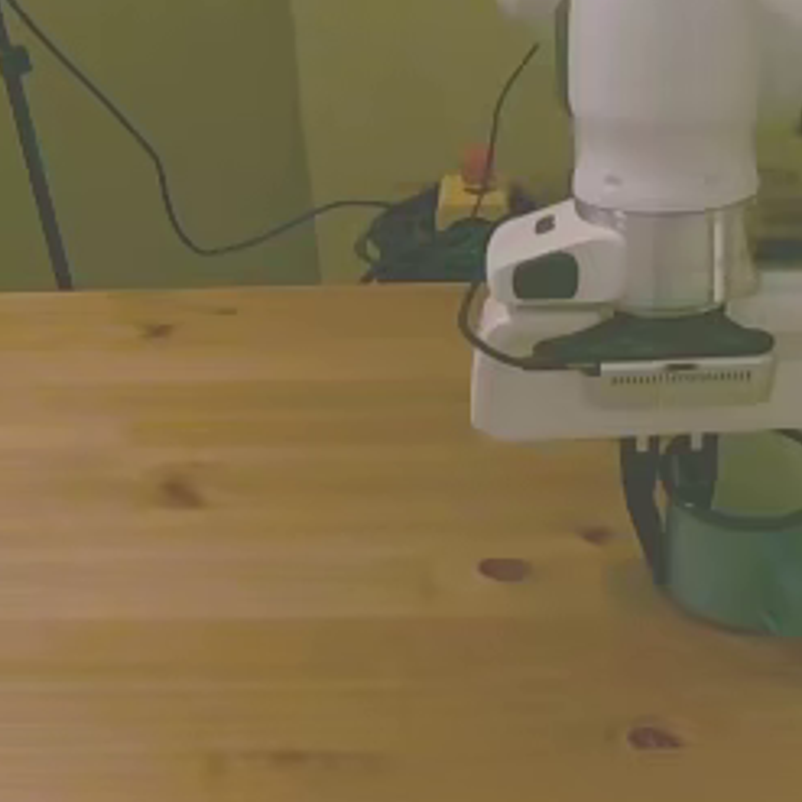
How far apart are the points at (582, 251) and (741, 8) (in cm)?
12.5
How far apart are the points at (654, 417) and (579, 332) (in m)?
0.06
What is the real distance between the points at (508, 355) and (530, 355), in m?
0.01
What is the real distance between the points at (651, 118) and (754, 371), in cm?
14.5
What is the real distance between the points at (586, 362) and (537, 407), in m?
0.04
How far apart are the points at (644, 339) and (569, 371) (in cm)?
4.0
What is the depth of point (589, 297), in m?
0.59
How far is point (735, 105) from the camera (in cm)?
55.1
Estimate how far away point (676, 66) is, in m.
0.54
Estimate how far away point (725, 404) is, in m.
0.63
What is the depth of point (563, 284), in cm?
59.3
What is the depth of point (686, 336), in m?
0.62
